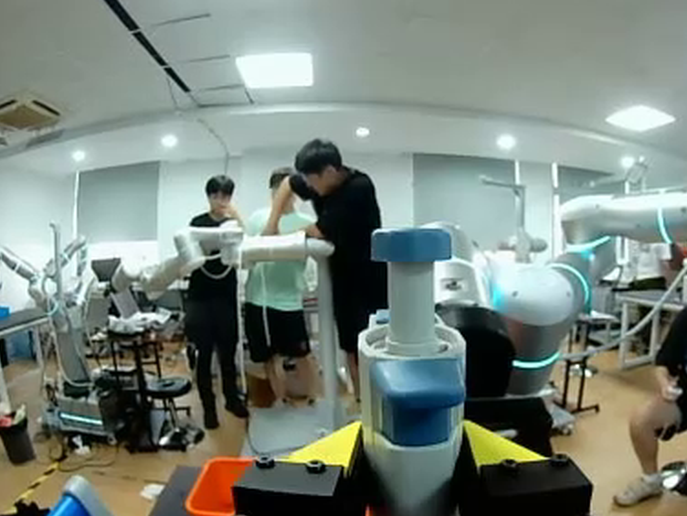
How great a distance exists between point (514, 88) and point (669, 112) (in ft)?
5.978

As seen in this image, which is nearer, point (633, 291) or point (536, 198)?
point (633, 291)

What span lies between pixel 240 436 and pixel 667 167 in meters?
6.614

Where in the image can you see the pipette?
(413, 447)

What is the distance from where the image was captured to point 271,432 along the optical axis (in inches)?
84.44

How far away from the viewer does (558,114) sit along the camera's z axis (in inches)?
140.61

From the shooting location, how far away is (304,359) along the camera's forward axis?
2.710 metres

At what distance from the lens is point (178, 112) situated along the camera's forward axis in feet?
11.600

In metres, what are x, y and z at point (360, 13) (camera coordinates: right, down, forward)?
(0.047, -1.539, 2.101)

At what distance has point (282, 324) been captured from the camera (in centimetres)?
260.7

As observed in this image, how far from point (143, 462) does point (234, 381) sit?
0.948 m

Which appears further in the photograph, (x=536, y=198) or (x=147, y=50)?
(x=536, y=198)

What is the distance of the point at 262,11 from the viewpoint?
2033 millimetres

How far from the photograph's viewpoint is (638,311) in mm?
3863

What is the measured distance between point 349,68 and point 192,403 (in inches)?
117.51

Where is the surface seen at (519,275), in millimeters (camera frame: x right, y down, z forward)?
(201, 19, 412)

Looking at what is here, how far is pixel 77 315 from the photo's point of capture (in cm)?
237.7

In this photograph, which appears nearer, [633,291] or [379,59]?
[379,59]
